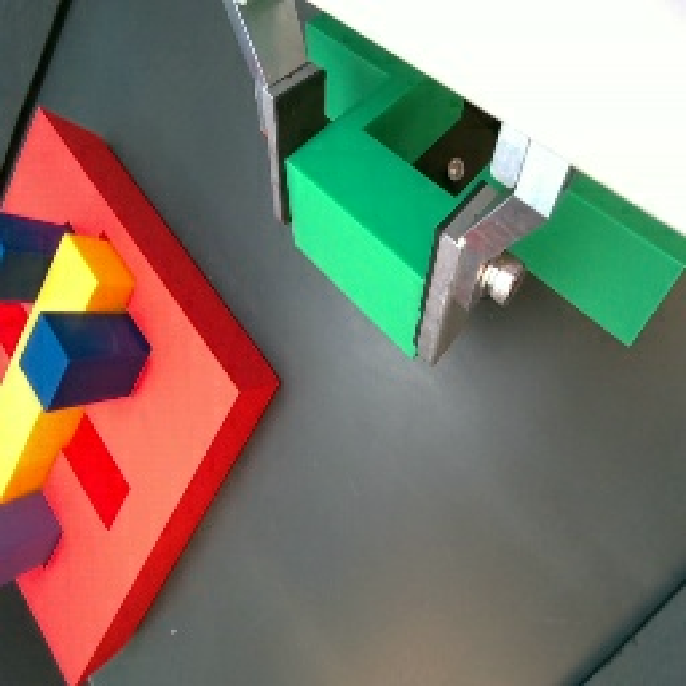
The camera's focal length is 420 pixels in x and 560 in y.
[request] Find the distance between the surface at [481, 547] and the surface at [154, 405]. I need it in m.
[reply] 0.216 m
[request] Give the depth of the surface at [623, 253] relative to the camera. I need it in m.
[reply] 0.136 m
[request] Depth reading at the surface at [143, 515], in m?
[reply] 0.279 m
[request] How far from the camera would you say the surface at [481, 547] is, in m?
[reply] 0.251 m
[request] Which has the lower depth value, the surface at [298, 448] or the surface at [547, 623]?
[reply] the surface at [547, 623]
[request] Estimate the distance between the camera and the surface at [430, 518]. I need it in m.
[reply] 0.262 m
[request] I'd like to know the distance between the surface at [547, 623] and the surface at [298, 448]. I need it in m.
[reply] 0.171 m
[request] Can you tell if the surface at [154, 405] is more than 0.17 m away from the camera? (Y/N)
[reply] Y
